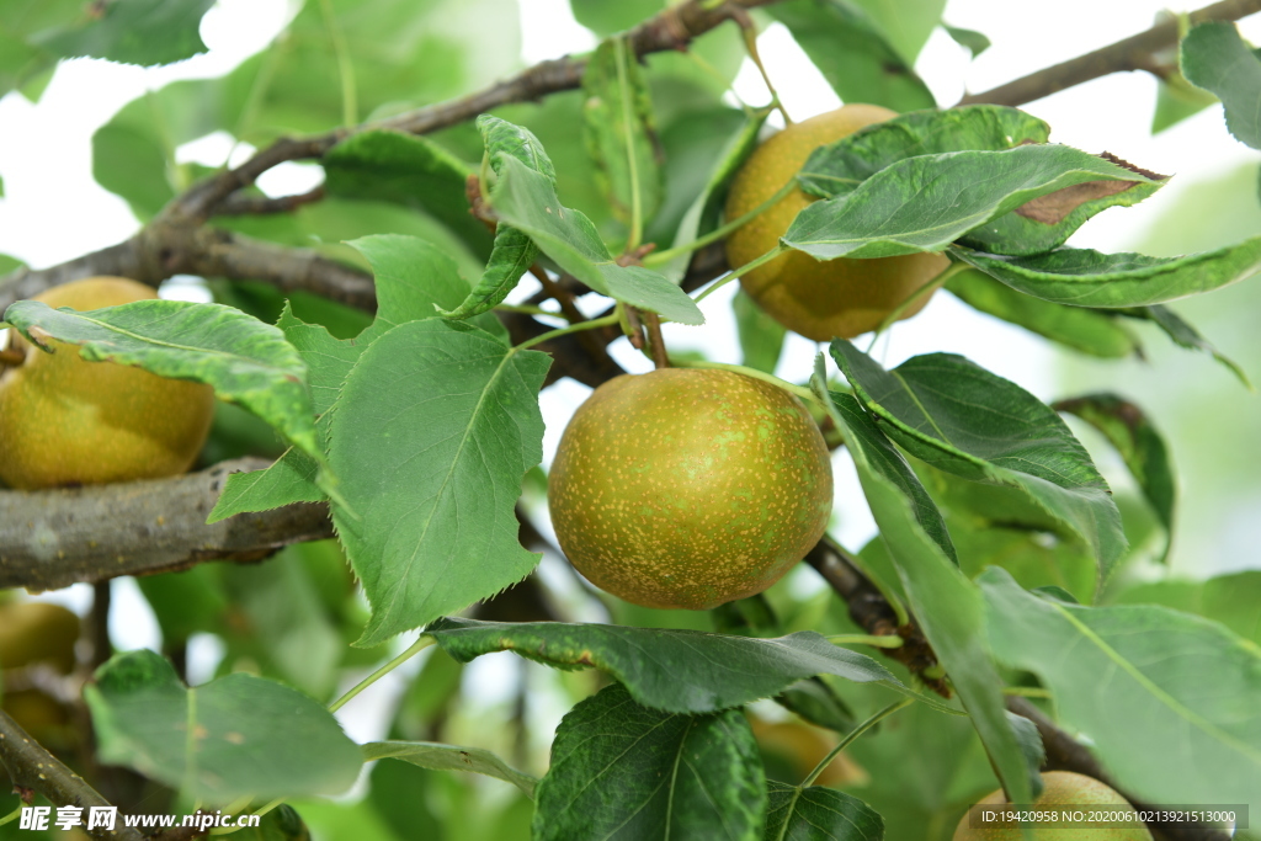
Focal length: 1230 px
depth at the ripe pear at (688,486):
31.3 cm
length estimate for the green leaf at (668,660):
13.1 cm
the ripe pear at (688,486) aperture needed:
7.4 cm
